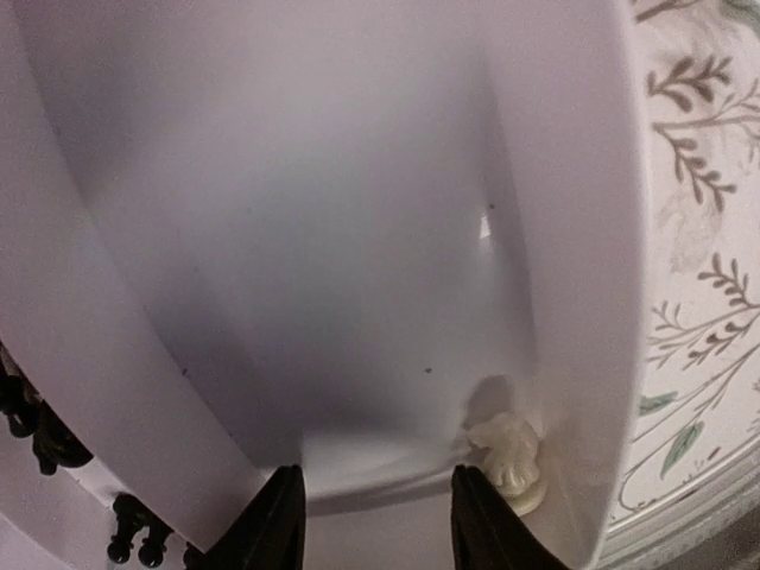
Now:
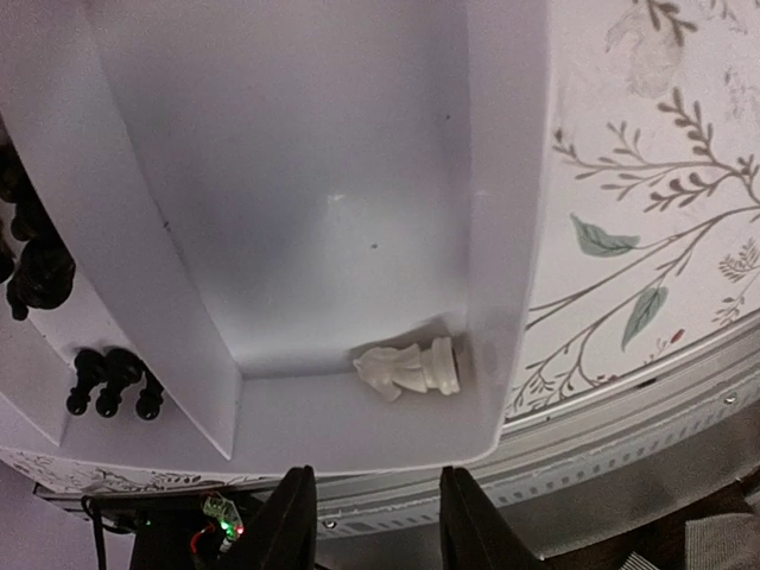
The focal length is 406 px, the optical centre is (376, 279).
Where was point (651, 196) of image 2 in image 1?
[689, 355]
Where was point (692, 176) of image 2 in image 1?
[728, 325]
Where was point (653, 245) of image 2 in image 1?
[691, 393]
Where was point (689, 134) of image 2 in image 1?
[726, 291]
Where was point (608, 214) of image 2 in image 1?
[649, 382]
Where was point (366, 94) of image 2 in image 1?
[414, 326]
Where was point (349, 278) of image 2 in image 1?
[400, 474]
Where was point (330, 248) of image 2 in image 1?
[381, 453]
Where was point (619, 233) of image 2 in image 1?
[659, 394]
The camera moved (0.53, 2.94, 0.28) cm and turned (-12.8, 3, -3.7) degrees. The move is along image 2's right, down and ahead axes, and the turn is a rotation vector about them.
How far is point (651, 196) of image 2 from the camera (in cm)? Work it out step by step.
Match in image 1: (689, 355)
Lens distortion: too large to triangulate
Estimated depth ≈ 9.5 cm
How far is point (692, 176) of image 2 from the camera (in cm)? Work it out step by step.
Match in image 1: (728, 325)
Lens distortion: too large to triangulate
Estimated depth ≈ 9.0 cm
